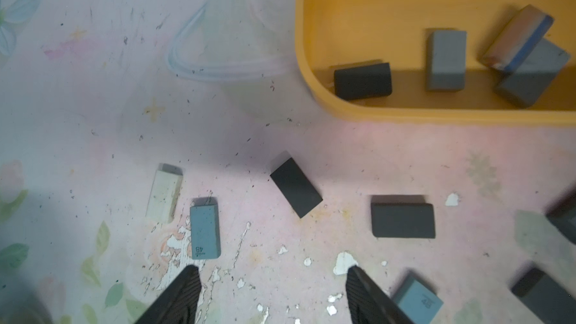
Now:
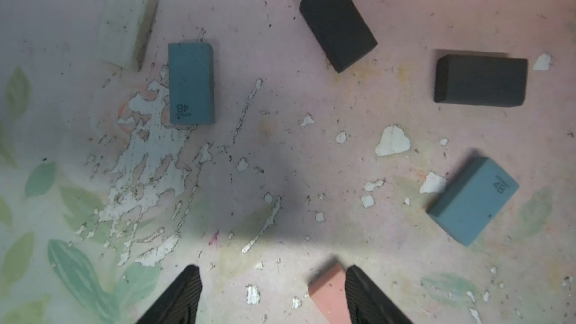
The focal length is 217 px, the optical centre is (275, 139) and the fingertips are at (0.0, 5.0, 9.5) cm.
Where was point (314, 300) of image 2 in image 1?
out of view
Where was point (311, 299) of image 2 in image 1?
out of view
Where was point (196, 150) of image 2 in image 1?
[210, 273]
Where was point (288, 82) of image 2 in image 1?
[267, 223]
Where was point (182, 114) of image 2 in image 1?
[199, 253]
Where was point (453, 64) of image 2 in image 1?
[378, 211]
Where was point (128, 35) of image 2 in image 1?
[166, 204]
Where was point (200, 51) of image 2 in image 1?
[209, 211]
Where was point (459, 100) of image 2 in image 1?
[386, 236]
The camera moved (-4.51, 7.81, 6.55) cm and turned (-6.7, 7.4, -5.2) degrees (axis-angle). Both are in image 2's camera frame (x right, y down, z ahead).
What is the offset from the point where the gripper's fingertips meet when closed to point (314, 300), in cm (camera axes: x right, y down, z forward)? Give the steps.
Match in image 1: out of view, so can't triangulate
Estimated depth ~ 12.7 cm
Right of the camera ~ 2.3 cm
Down from the camera ~ 8.8 cm
From the fingertips = (right, down, depth) - fingertips = (2.3, 8.8, 12.7) - (0.0, 5.0, 9.5) = (2.3, 3.8, 3.2) cm
Between the fingers? no
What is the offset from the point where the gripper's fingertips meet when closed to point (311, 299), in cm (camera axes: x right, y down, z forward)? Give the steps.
Match in image 1: out of view, so can't triangulate
Estimated depth ~ 12.8 cm
Right of the camera ~ 2.2 cm
Down from the camera ~ 8.8 cm
From the fingertips = (right, down, depth) - fingertips = (2.2, 8.8, 12.8) - (0.0, 5.0, 9.5) = (2.2, 3.8, 3.3) cm
Between the fingers? no
